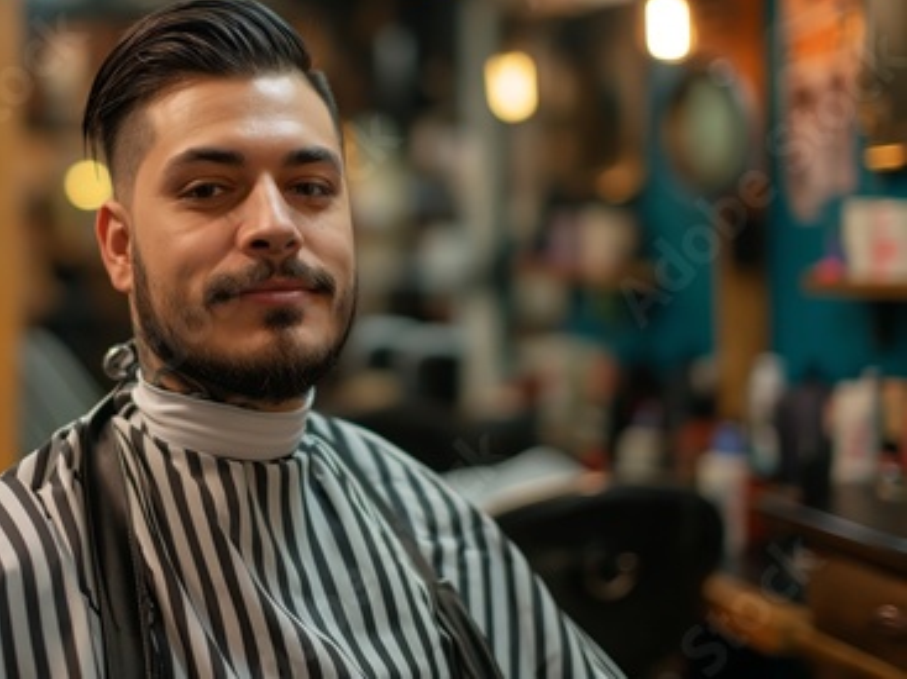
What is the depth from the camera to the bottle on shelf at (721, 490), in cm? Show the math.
Edges: (728, 421), (728, 560)
Real span across the line of sight ≈ 31.4 cm
Span in pixels = 560 - 421 = 139 px
Focal length ≈ 1370 px
Distance = focal length * real span / span in pixels = 1370 * 31.4 / 139 = 309.5 cm
